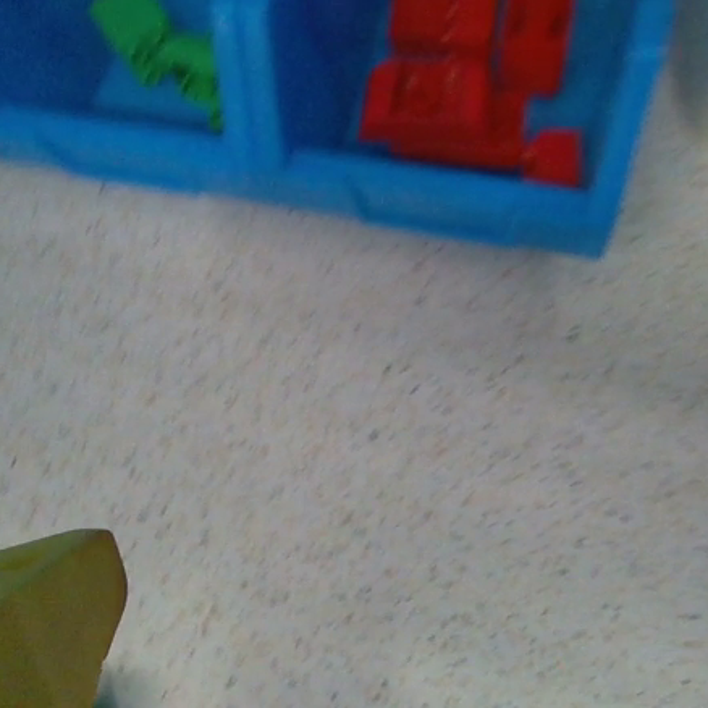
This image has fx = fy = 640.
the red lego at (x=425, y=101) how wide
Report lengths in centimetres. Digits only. 3.7
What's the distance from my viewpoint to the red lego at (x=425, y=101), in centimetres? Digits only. 29.0
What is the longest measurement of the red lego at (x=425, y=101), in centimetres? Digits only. 5.8
